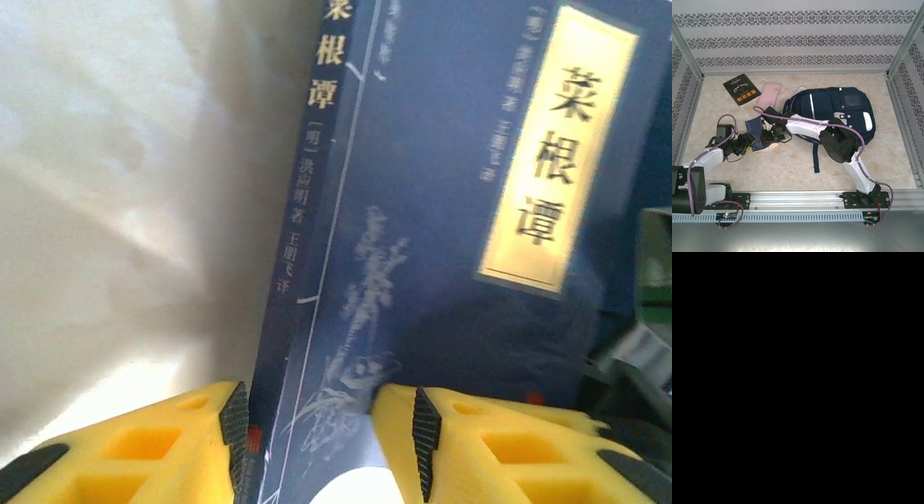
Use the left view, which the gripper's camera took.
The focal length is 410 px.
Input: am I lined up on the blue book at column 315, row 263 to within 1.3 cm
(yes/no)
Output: No
